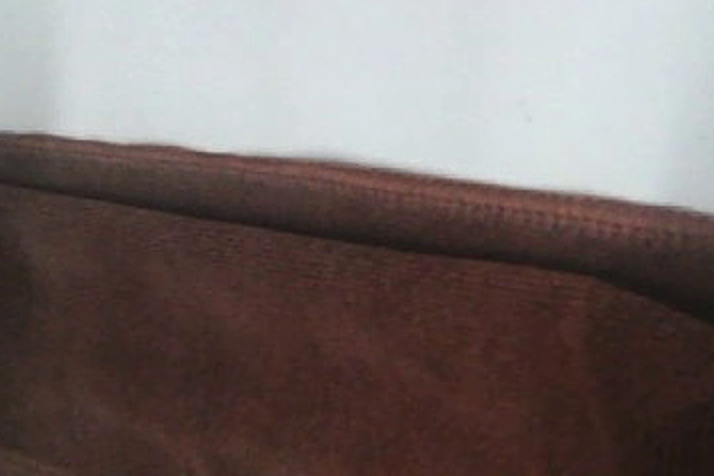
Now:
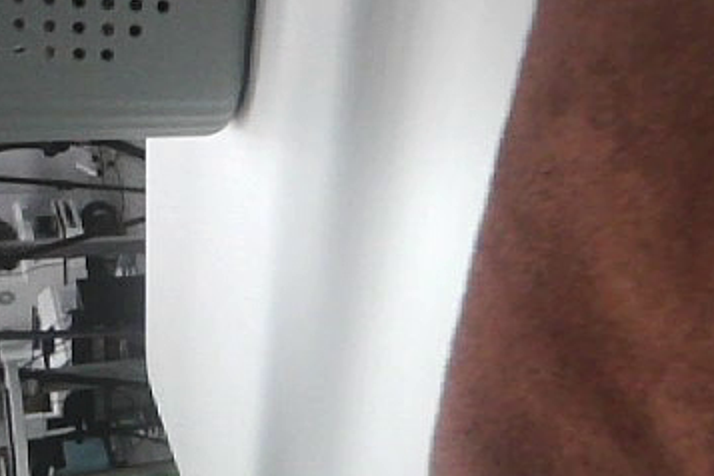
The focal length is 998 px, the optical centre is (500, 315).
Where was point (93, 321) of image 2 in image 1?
out of view
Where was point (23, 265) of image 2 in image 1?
out of view
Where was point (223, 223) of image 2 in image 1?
out of view
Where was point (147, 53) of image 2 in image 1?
out of view
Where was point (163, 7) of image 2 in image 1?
out of view
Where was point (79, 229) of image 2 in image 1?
out of view
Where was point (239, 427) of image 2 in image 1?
out of view
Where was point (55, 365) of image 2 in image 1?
out of view
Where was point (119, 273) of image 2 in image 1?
out of view
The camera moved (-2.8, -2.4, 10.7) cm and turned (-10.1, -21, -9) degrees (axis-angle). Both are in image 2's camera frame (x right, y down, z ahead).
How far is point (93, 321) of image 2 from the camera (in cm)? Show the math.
In image 1: out of view, so can't triangulate
Depth by eye ≈ 316.9 cm
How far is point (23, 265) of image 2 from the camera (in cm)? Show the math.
In image 1: out of view, so can't triangulate
Depth by eye ≈ 317.4 cm
